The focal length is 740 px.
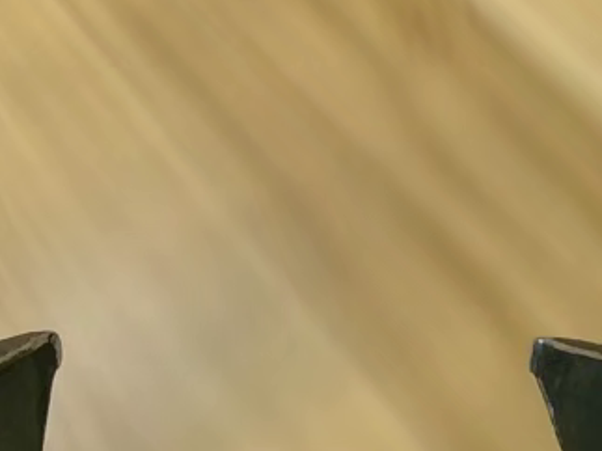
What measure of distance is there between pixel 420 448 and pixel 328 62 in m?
0.141

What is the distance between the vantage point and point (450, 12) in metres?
0.291

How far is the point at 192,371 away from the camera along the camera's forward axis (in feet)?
0.728

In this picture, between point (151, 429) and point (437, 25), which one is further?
point (437, 25)

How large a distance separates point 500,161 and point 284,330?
96 millimetres

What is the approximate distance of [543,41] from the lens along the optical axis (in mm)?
287

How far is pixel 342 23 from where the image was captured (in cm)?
28.6

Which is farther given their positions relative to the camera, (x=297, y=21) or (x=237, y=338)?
(x=297, y=21)

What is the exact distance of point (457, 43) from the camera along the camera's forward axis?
0.932 ft

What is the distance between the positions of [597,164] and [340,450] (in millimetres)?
132

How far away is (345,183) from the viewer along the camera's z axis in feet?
0.834

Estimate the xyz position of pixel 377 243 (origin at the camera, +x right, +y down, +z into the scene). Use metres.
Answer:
(0.025, 0.006, 0.244)

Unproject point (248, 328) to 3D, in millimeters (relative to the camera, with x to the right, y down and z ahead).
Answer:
(-16, 32, 229)

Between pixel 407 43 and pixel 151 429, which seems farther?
pixel 407 43

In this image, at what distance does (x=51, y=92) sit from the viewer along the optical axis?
264 mm

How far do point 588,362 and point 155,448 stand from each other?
14.8 cm

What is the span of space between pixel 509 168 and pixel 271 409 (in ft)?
0.380

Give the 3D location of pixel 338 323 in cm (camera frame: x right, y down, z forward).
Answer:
(1.1, 3.1, 23.1)

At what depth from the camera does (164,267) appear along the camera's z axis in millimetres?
237

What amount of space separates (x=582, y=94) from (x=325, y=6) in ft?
0.325

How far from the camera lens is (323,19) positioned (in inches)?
11.28
